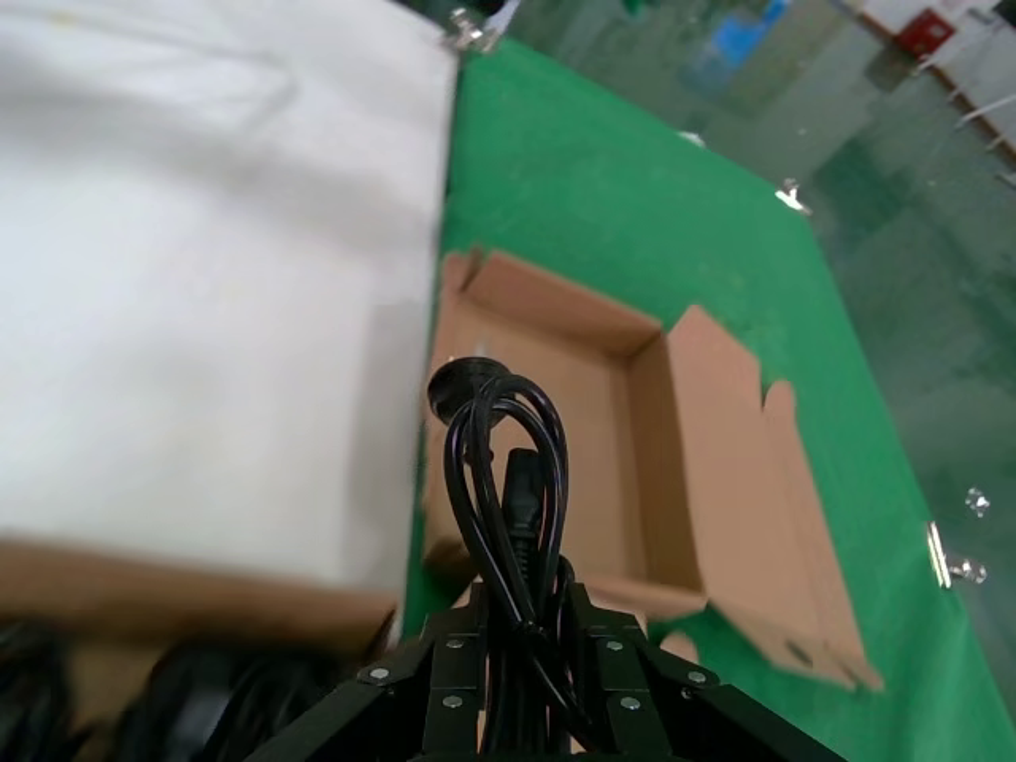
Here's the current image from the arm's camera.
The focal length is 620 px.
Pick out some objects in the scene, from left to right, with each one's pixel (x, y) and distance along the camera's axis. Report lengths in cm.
open cardboard box: [118, 616], 27.8 cm
metal clamp: [465, 34], 80.8 cm
open cardboard box: [689, 492], 46.3 cm
metal clamp: [788, 192], 106.2 cm
metal clamp: [948, 569], 65.0 cm

